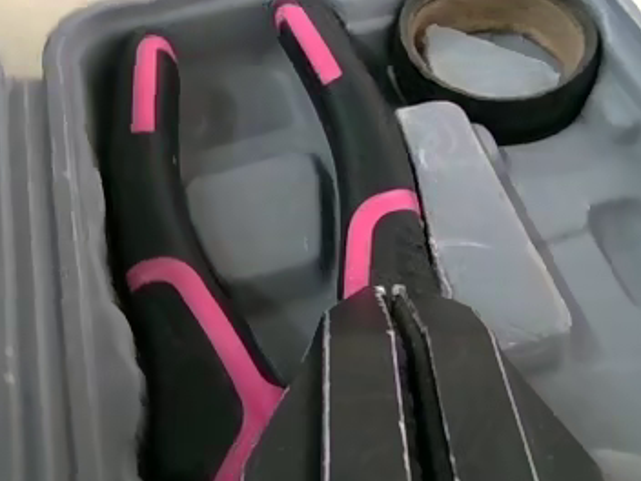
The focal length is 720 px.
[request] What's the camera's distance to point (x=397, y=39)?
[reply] around 147 mm
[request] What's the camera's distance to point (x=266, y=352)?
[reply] around 116 mm
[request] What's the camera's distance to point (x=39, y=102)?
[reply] around 131 mm
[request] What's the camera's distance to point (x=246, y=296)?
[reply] around 120 mm
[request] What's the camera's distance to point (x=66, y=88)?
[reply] around 133 mm
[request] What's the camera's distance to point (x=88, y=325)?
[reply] around 104 mm
